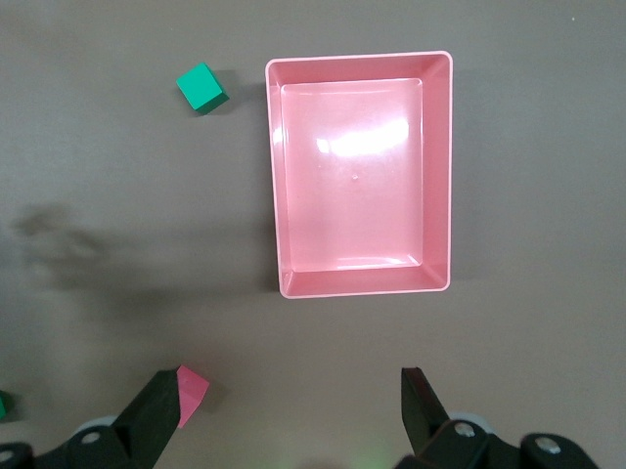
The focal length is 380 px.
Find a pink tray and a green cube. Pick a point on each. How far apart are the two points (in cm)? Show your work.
Pink tray: at (362, 122), depth: about 58.9 cm
Green cube: at (199, 83), depth: about 52.9 cm
Difference across the image: about 23.9 cm
Depth difference = 58.9 - 52.9 = 6.0 cm
Total distance = sqrt(difference across the image^2 + depth difference^2) = sqrt(23.9^2 + 6.0^2) = 24.6 cm
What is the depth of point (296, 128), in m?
0.591
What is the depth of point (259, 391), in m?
0.673
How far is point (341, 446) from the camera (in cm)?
69.4
